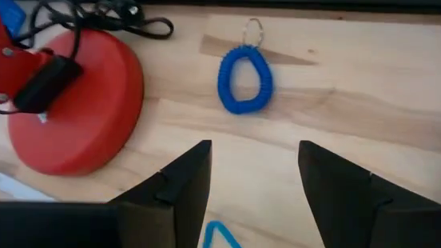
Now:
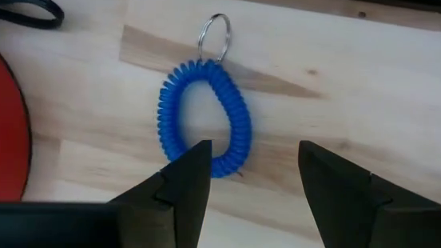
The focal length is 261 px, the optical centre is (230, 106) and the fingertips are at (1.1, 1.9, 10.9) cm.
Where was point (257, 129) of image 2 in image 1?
[277, 85]
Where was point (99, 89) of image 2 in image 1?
[186, 69]
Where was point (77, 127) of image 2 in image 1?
[171, 91]
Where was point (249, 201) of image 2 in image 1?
[270, 130]
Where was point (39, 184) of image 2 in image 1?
[144, 125]
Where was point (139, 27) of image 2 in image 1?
[212, 35]
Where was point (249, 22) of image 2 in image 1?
[276, 27]
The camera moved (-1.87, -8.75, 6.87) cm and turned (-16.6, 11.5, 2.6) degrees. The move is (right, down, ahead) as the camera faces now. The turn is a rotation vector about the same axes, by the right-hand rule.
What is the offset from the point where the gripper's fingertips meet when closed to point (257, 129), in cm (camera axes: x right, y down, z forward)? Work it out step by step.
In image 1: (277, 85)
Lens distortion: small
Corrected for the turn = (277, 85) rotated by (16.6, -11.5, -2.6) degrees = (222, 4)
Shift in y = 4 - 129 = -125 px
Pixels from centre = 4 - 106 = -102 px
Depth = (focal length · move down - pixels from centre · move ahead) / shift = (261 · (-8.75) - (-102) · 6.87) / (-125) = (-2283.75 - (-700.74)) / (-125) = -1583.01 / (-125) = 12.7 cm
Right of the camera = (x - centre x) · depth / focal length = (257 - 230) · 12.7 / 261 = 1.3 cm
Down from the camera = (y - centre y) · depth / focal length = (129 - 106) · 12.7 / 261 = 1.1 cm
Offset = (right, down, depth) - fingertips = (1.3, 1.1, 12.7) - (1.1, 1.9, 10.9) = (0.2, -0.8, 1.8) cm
Between the fingers? no
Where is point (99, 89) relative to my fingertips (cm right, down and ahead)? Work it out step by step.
In image 1: (186, 69)
Lens distortion: small
Corrected for the turn = (186, 69) rotated by (16.6, -11.5, -2.6) degrees = (118, -15)
Shift in y = -15 - 89 = -104 px
Pixels from centre = -15 - 106 = -121 px
Depth = (focal length · move down - pixels from centre · move ahead) / shift = (261 · (-8.75) - (-121) · 6.87) / (-104) = (-2283.75 - (-831.27)) / (-104) = -1452.48 / (-104) = 14.0 cm
Right of the camera = (x - centre x) · depth / focal length = (99 - 230) · 14.0 / 261 = -7.0 cm
Down from the camera = (y - centre y) · depth / focal length = (89 - 106) · 14.0 / 261 = -0.9 cm
Offset = (right, down, depth) - fingertips = (-7.0, -0.9, 14.0) - (1.1, 1.9, 10.9) = (-8.1, -2.8, 3.1) cm
Between the fingers? no
